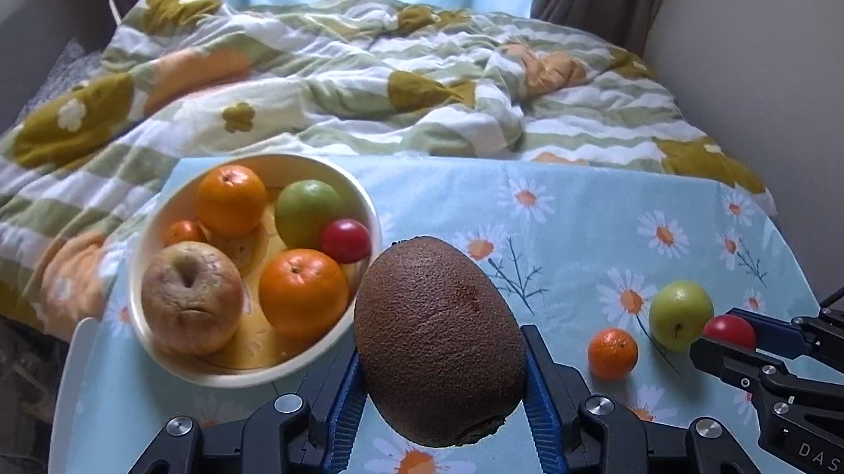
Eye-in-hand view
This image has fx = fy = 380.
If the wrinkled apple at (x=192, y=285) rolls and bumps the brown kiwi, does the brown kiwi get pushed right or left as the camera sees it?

right

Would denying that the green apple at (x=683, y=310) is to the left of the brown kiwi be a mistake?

no

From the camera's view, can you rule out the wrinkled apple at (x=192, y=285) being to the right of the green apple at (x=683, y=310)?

yes

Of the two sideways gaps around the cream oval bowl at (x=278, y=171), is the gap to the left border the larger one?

no

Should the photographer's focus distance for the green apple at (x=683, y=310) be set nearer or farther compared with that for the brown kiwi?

farther

